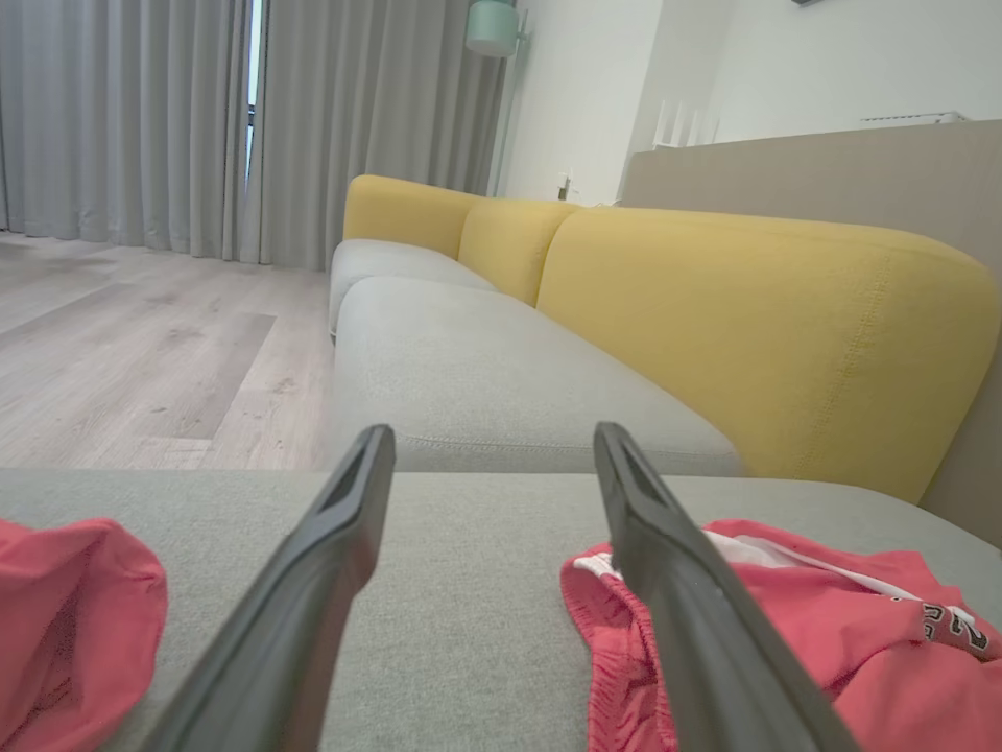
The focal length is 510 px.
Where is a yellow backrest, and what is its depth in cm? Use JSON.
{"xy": [812, 327], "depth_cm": 71.7}
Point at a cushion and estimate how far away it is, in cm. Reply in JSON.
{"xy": [493, 390], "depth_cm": 69.7}
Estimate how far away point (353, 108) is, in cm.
308.8
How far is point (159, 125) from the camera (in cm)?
285.0
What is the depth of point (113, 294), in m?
2.030
